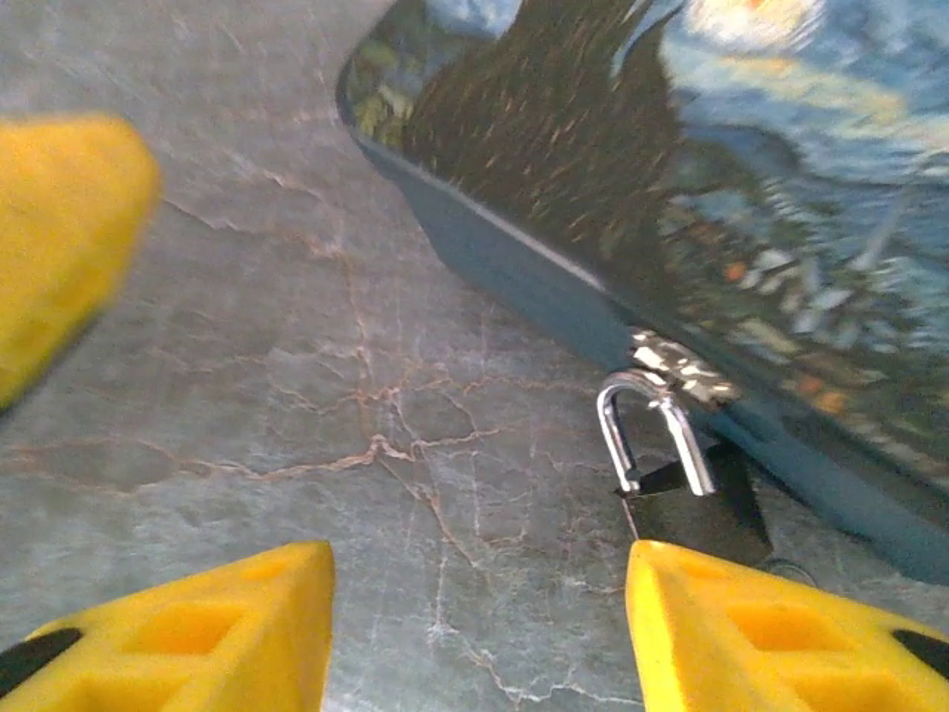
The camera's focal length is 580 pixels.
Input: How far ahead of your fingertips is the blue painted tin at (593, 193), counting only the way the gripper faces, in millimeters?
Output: about 32 millimeters
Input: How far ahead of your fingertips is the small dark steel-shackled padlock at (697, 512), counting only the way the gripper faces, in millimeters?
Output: about 36 millimeters
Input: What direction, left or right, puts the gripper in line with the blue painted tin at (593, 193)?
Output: right
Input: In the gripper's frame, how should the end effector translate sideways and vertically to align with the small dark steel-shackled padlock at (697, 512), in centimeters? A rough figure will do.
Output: 5 centimeters right, 2 centimeters down
